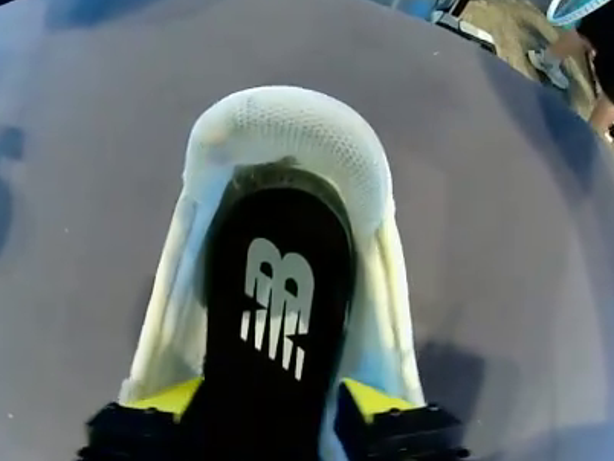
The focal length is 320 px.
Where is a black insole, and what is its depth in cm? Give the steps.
Pixel: (280, 260)
Opposite edges: (206, 356), (336, 364)
Span in the image = √((336 - 206)² + (364 - 356)²) = 130 px
Actual span ≈ 5.6 cm
Depth = focal length · actual span / span in the image = 320 · 5.6 / 130 = 13.8 cm
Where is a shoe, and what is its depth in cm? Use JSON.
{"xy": [280, 298], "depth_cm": 13.2}
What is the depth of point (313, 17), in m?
0.186
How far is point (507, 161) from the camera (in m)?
0.178
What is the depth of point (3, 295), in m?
0.179
